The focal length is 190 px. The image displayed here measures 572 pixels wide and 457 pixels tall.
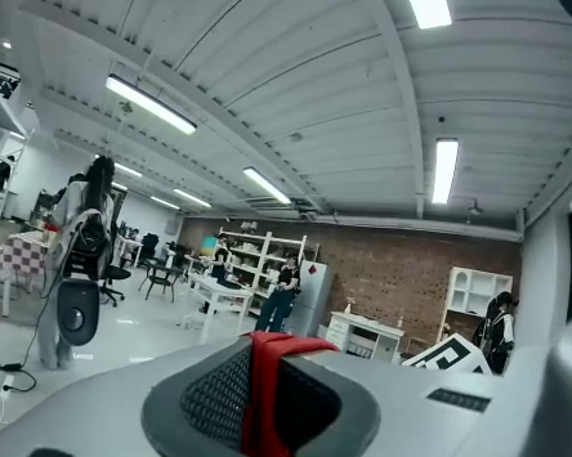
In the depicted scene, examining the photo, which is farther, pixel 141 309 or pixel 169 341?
pixel 141 309

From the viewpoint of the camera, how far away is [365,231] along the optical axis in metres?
3.751

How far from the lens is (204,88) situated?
1.775 m

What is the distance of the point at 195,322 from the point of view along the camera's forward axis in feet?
7.901

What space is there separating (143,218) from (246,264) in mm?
2859

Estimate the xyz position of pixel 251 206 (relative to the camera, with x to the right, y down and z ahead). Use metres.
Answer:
(-0.822, -0.543, 4.667)

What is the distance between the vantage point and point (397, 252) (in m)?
3.284

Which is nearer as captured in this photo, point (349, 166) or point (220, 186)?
point (349, 166)

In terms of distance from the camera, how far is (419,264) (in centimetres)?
301.6

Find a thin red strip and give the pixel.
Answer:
[266, 429]

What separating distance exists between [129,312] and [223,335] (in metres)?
1.351

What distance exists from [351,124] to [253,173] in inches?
58.40

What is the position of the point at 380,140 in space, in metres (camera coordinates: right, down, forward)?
(1.098, -1.001, 2.101)

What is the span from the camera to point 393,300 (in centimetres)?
304.9

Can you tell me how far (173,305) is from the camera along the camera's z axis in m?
2.794

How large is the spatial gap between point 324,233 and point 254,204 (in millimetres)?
1747

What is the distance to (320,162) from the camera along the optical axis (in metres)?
2.845

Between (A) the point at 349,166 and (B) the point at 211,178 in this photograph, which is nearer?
(A) the point at 349,166
